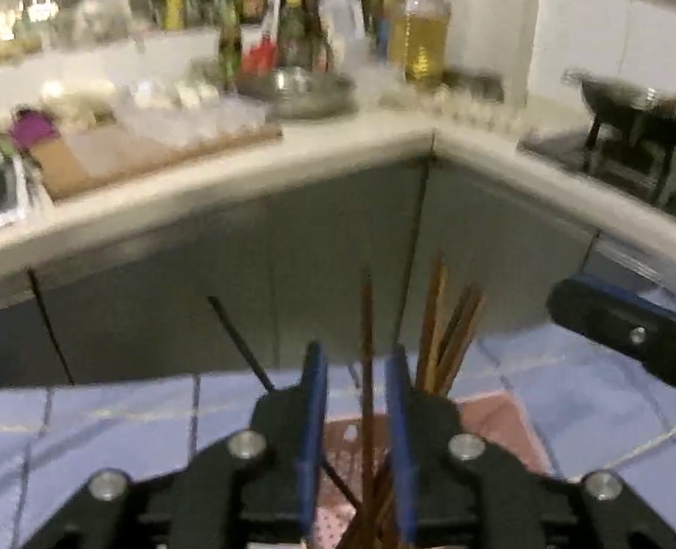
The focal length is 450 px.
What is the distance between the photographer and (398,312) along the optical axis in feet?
3.636

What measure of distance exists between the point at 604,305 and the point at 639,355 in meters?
0.022

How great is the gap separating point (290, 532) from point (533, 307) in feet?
2.771

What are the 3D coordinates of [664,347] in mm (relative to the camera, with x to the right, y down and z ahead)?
(103, 24, 114)

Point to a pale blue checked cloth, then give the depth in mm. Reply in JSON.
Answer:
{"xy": [55, 452], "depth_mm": 326}

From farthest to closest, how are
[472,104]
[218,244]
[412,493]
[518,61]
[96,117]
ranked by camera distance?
[518,61], [472,104], [96,117], [218,244], [412,493]

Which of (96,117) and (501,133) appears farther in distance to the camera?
(501,133)

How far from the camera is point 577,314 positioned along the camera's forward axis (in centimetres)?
14.5

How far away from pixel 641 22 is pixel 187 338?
1.268 meters

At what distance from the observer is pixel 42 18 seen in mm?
764

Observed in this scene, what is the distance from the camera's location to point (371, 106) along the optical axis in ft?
3.139

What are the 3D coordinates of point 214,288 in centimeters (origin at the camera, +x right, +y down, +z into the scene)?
(-19.0, 2.1, 67.4)

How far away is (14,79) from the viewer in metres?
0.699

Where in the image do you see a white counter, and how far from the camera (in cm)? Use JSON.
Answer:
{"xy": [193, 173], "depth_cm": 59.6}

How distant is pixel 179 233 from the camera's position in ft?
1.936

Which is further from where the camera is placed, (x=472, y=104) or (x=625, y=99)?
(x=472, y=104)

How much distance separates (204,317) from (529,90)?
1098mm

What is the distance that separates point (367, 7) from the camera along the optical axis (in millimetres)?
989

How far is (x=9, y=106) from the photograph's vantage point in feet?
2.341
